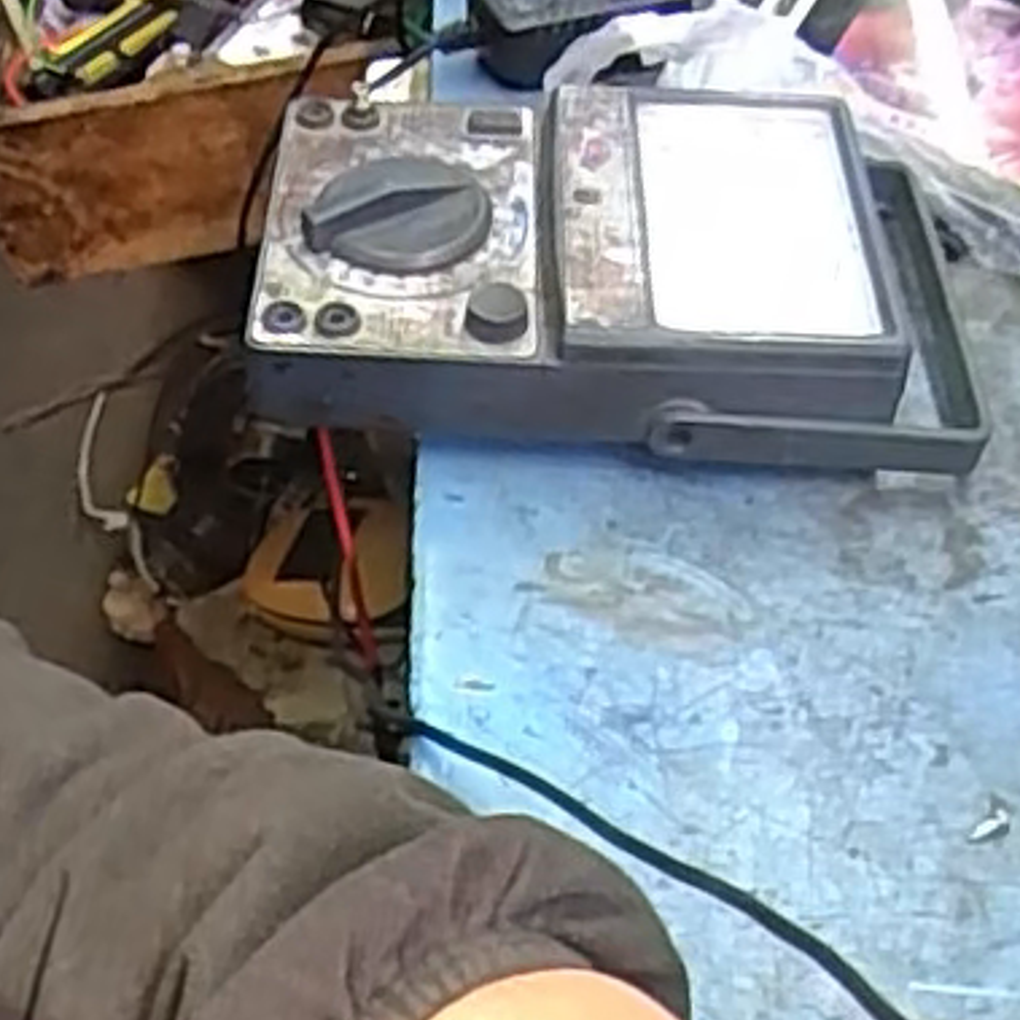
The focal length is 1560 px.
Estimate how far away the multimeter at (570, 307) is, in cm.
43.1
